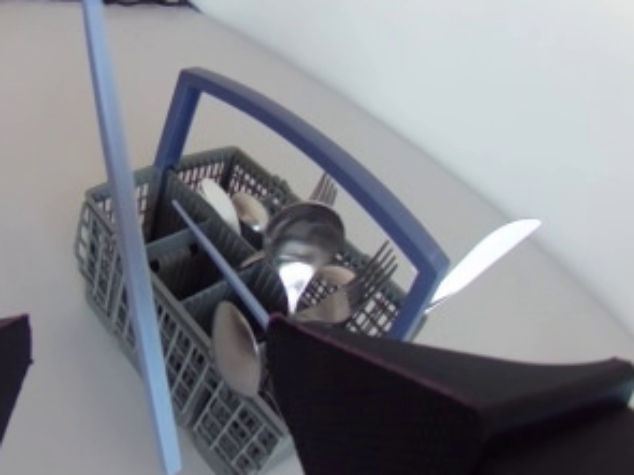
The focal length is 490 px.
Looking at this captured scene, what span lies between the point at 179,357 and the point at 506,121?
0.632m

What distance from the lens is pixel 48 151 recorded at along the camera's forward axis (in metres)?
0.500

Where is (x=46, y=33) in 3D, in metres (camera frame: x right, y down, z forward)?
(-0.466, -0.372, 0.721)

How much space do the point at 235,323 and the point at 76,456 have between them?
0.192m

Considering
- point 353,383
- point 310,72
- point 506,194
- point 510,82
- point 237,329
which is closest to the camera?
point 353,383

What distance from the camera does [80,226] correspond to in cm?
32.5

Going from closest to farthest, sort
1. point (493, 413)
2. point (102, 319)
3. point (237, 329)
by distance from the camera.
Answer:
point (493, 413), point (237, 329), point (102, 319)

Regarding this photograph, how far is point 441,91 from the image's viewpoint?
76.7 centimetres

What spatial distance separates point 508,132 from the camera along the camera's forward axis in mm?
723

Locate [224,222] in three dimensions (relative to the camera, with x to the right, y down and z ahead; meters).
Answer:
(-0.065, -0.011, 0.339)

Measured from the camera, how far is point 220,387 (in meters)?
0.264

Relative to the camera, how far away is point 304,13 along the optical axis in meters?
0.859

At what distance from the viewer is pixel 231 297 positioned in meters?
0.325

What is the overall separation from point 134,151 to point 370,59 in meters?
0.466

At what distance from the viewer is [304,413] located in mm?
94

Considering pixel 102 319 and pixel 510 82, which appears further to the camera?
pixel 510 82

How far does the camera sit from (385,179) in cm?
70.5

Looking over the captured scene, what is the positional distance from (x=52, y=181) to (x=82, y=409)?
0.271 m

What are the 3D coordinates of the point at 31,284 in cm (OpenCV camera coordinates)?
(-24.3, 4.5, 36.9)

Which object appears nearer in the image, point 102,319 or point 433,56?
point 102,319

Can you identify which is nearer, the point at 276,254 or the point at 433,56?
the point at 276,254

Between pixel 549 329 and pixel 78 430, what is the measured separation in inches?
22.02

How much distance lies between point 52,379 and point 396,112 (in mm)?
694
